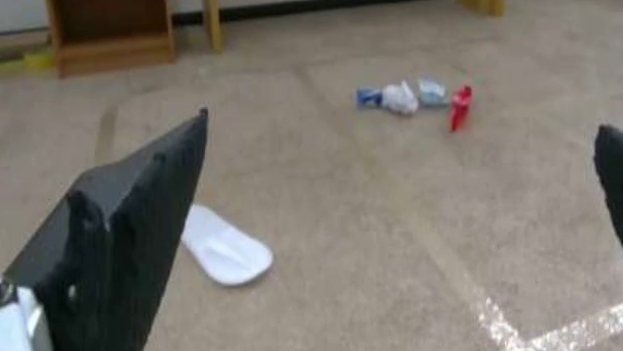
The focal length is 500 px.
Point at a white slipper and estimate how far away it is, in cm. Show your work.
Location: (226, 252)
Endpoints: (206, 273), (236, 227)
Size in pixels = √((236 - 206)² + (273 - 227)²) = 55 px
Real size ≈ 10.0 cm
Depth = focal length · real size / size in pixels = 500 · 10.0 / 55 = 90.9 cm
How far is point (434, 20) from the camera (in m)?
2.35
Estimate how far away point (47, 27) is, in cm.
206.7
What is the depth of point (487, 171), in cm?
114.6
